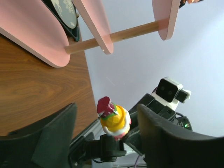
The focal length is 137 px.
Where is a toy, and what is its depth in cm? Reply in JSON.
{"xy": [114, 119], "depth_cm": 16.1}
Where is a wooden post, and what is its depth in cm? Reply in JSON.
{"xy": [115, 35], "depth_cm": 43.7}
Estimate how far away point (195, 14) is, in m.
0.681
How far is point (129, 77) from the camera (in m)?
0.750
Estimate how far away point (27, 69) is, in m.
0.330
